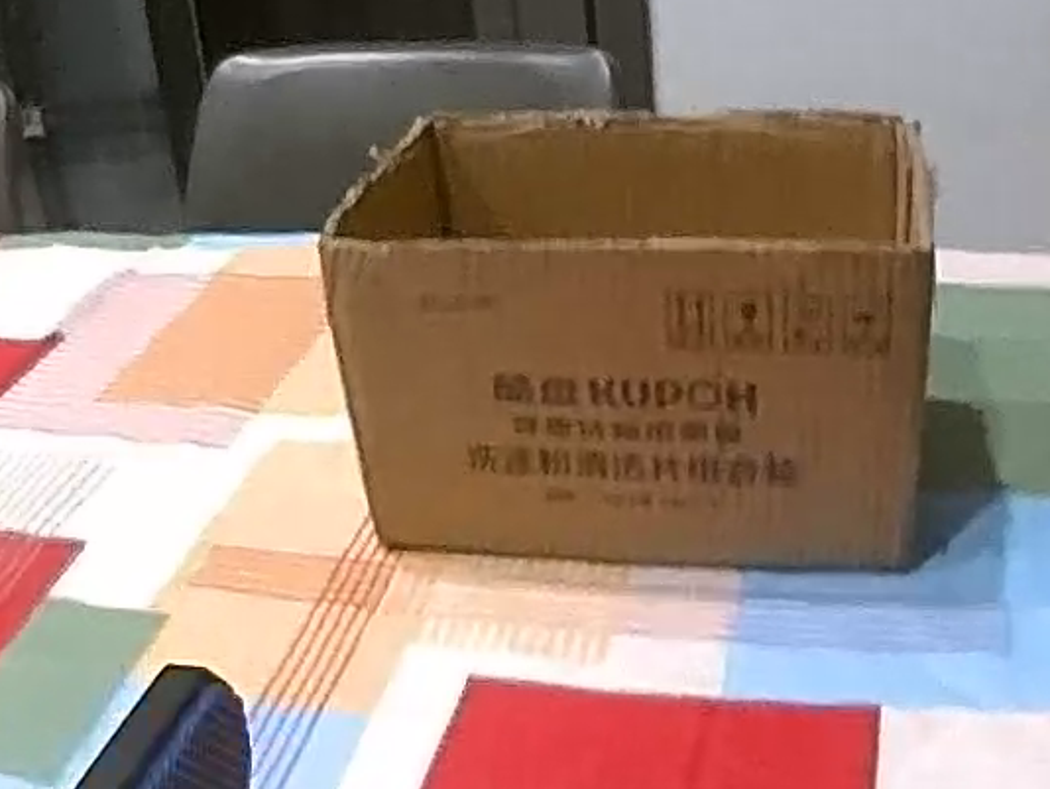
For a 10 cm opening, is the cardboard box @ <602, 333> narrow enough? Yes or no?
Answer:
no
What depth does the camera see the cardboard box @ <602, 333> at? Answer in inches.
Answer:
17.8 in
